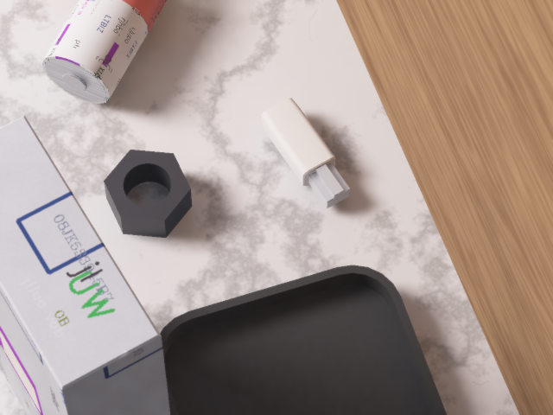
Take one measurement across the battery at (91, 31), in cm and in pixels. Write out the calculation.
Actual span ≈ 3.2 cm
Opposite edges: (68, 18), (133, 56)
Span in pixels = √((133 − 68)² + (56 − 18)²) = 75 px
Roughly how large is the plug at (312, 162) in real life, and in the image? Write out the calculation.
Actual span ≈ 5.1 cm
Opposite edges: (273, 106), (339, 201)
Span in pixels = √((339 − 273)² + (201 − 106)²) = 116 px
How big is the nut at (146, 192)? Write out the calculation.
Actual span ≈ 3.6 cm
Opposite edges: (105, 189), (191, 197)
Span in pixels = √((191 − 105)² + (197 − 189)²) = 86 px
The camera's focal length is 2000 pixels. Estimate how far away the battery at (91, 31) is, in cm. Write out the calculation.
Distance from the camera = focal length × actual span ÷ span in pixels = 2000 × 3.2 ÷ 75 = 85.3 cm
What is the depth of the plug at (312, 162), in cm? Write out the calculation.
Distance from the camera = focal length × actual span ÷ span in pixels = 2000 × 5.1 ÷ 116 = 87.9 cm
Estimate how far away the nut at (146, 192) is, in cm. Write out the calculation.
Distance from the camera = focal length × actual span ÷ span in pixels = 2000 × 3.6 ÷ 86 = 83.7 cm
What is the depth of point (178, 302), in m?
0.84
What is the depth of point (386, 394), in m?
0.82
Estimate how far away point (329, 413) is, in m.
0.81
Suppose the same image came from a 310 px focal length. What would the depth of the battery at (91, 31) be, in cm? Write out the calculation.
Distance from the camera = focal length × actual span ÷ span in pixels = 310 × 3.2 ÷ 75 = 13.2 cm
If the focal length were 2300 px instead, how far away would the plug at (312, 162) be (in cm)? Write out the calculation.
Distance from the camera = focal length × actual span ÷ span in pixels = 2300 × 5.1 ÷ 116 = 101.1 cm
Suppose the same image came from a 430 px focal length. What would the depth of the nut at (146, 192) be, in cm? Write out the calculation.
Distance from the camera = focal length × actual span ÷ span in pixels = 430 × 3.6 ÷ 86 = 18.0 cm
